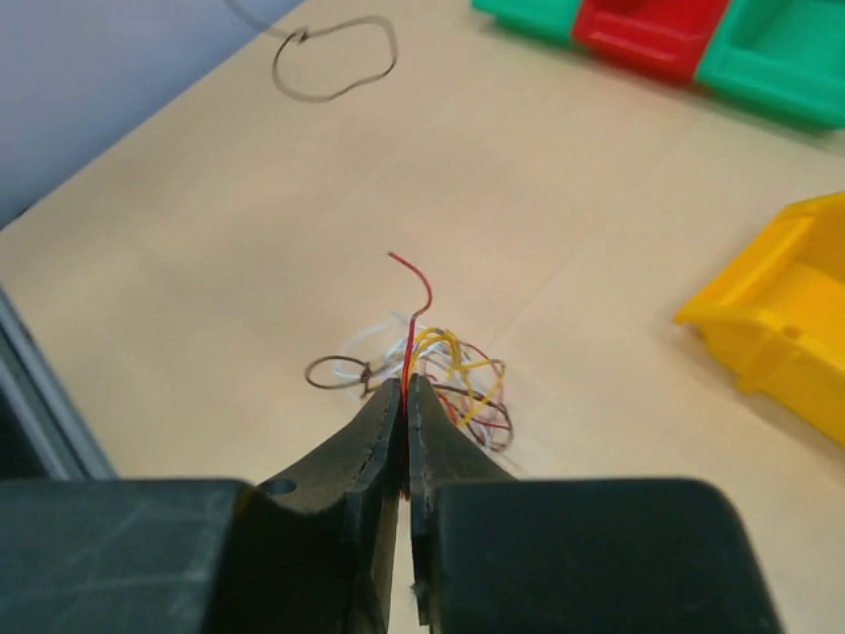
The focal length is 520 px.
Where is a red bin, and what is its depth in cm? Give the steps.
Location: (658, 36)
Endpoints: (576, 40), (709, 40)
Apparent size = 709 - 576 = 133 px
True size ~ 11.4 cm
Distance = focal length * true size / apparent size = 520 * 11.4 / 133 = 44.6 cm
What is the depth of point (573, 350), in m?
0.36
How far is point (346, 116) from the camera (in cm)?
53.4
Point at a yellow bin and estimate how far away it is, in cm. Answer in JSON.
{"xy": [770, 317], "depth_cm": 26.5}
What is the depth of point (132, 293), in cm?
47.4
